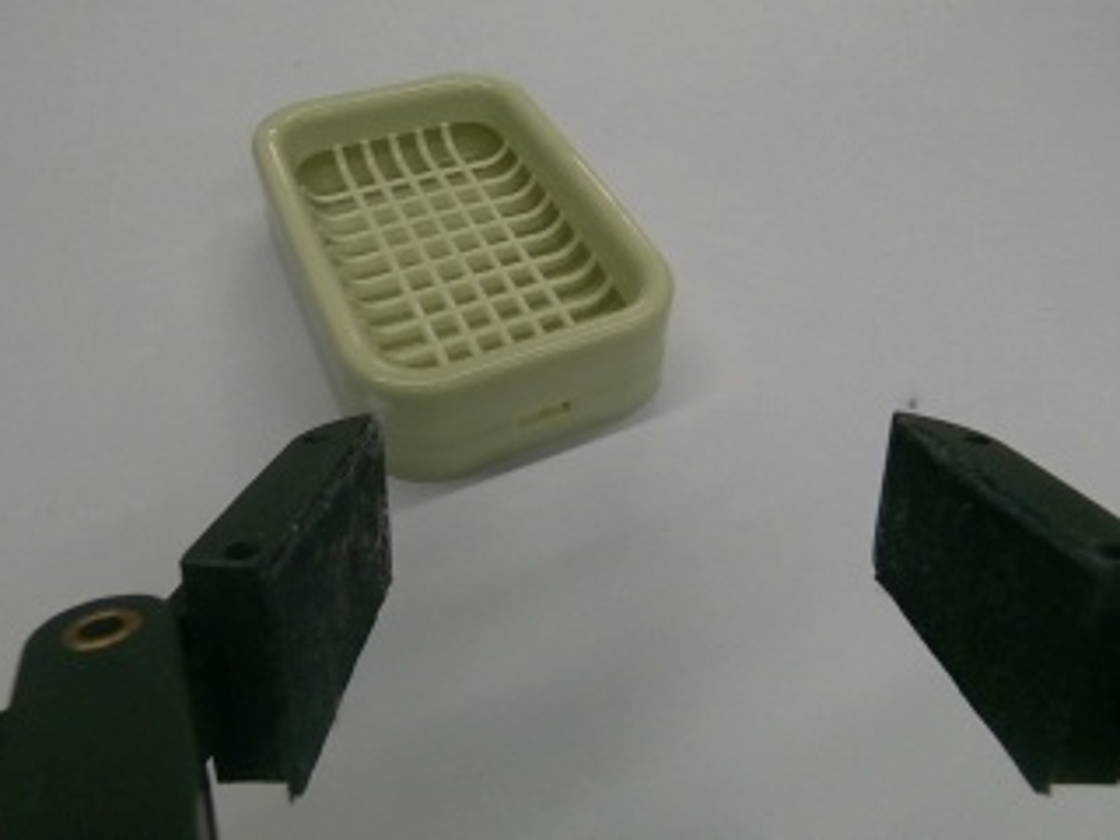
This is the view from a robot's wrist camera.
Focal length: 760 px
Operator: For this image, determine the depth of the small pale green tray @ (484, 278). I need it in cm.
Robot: Somewhere near 21 cm.
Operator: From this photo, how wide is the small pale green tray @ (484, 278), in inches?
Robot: Best guess: 3 in.
